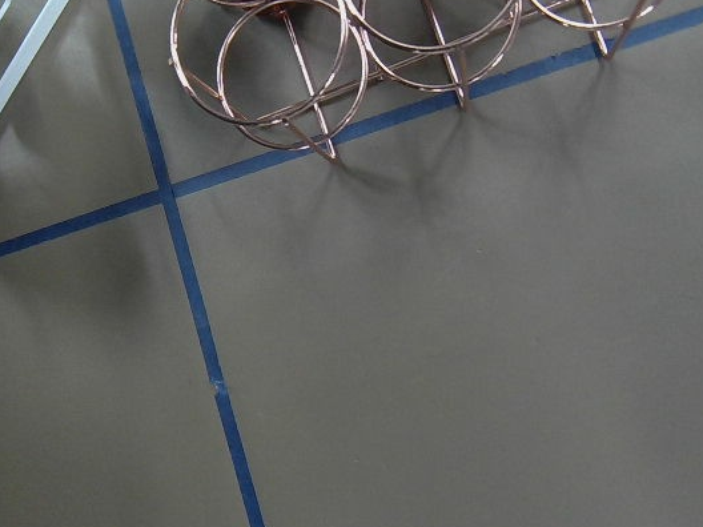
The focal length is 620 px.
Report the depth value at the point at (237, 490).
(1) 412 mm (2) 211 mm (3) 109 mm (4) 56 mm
(1) 412 mm
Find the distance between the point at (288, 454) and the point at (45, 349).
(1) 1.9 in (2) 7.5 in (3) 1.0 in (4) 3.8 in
(2) 7.5 in
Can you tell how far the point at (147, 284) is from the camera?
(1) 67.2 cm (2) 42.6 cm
(2) 42.6 cm
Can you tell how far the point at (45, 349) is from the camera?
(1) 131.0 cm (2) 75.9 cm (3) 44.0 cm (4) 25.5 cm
(3) 44.0 cm
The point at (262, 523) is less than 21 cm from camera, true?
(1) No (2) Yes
(1) No
